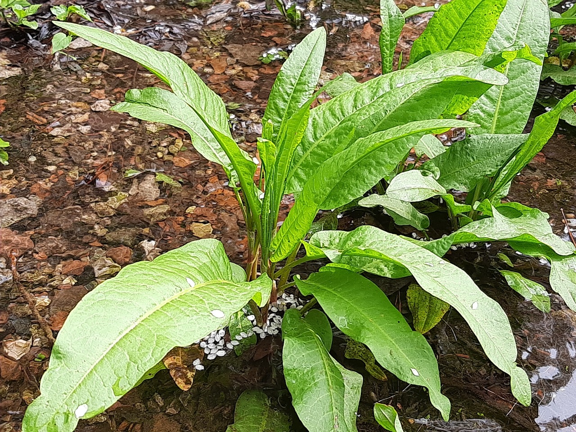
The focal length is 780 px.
Q: Could you tell me whether the broad green leaf @ x=386, y=108 would fit into a gap 2 inches wide?
(A) Yes
(B) No
A: (B)
Q: Looking at the picture, what's the actual width of the brown withered leaf @ x=182, y=364?
(A) 0.6 inches
(B) 1.3 inches
A: (B)
Q: What would a ruler say the twig @ x=30, y=299 is, lengthwise?
(A) 1.0 inches
(B) 4.0 inches
(C) 2.0 inches
A: (B)
Q: I want to know how far the brown withered leaf @ x=182, y=364 is from the broad green leaf @ x=386, y=108.
(A) 1.6 inches
(B) 6.2 inches
(C) 3.1 inches
(D) 12.2 inches
A: (D)
